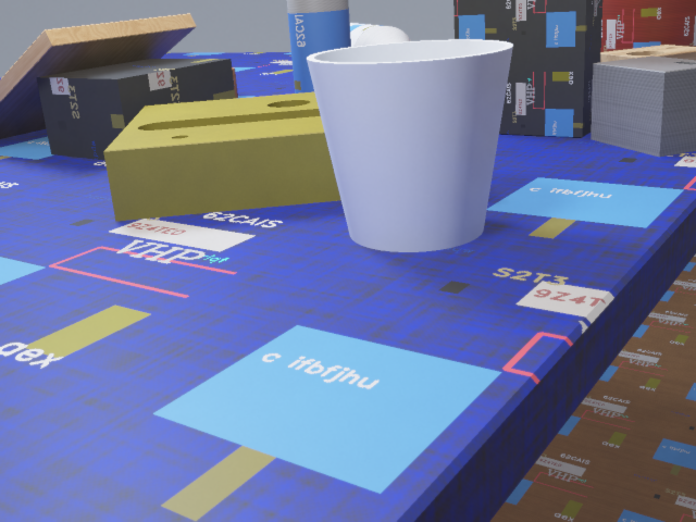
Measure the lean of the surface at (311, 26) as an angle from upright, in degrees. ~0°
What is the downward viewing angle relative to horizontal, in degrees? ~20°
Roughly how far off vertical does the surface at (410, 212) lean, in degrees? ~9°
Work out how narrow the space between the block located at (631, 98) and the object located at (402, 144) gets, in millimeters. ~144 millimeters
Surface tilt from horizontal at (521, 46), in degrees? ~90°
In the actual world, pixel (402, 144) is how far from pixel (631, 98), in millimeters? ~226 millimeters
